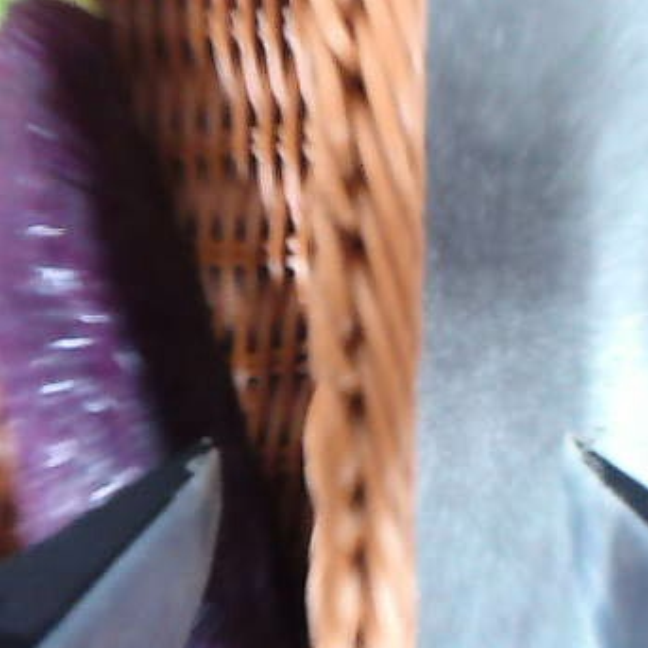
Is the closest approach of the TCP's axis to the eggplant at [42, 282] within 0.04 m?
No

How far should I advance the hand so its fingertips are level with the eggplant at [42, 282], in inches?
Around 0.7 in forward.

